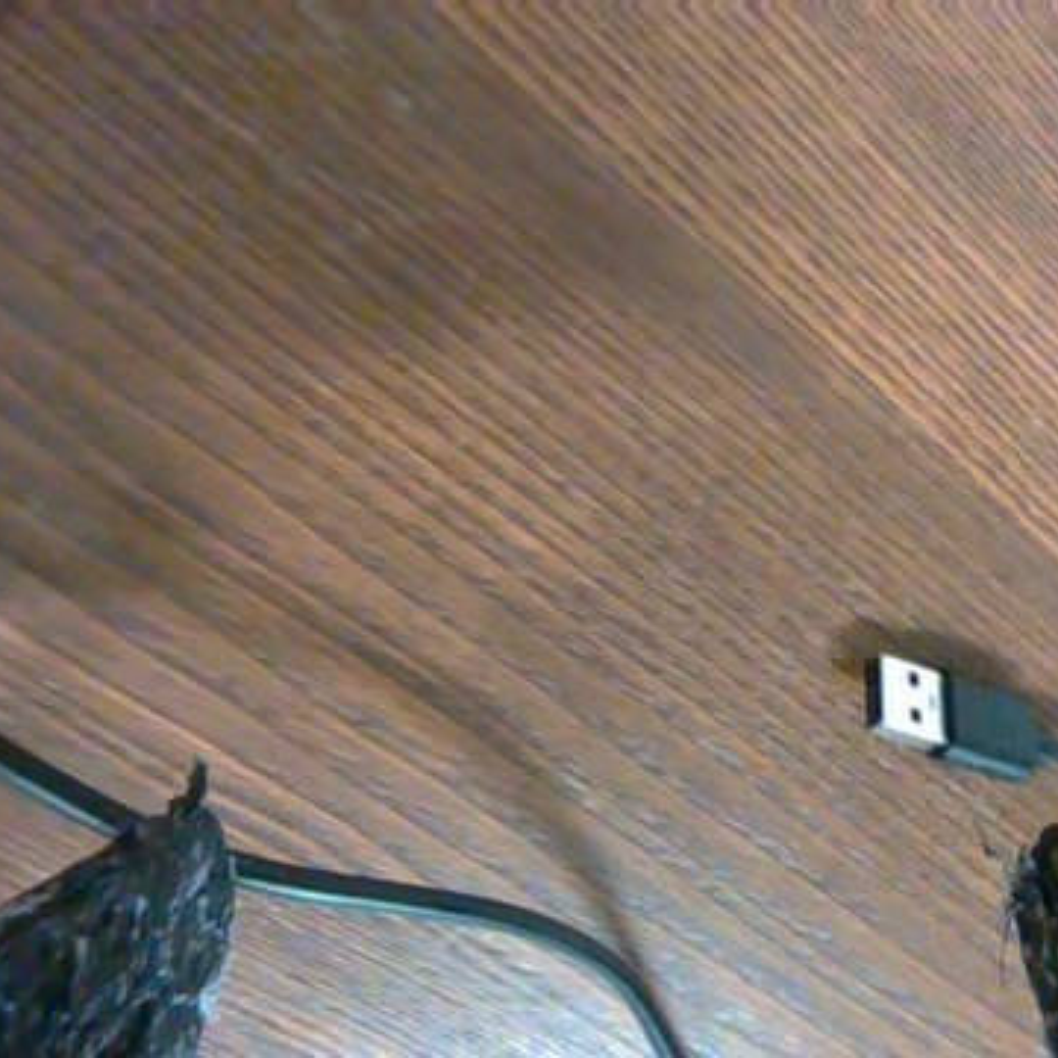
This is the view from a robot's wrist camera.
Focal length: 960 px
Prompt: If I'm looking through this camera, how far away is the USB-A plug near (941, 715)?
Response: 15.2cm.

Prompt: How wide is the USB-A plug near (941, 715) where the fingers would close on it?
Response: 1.2cm.

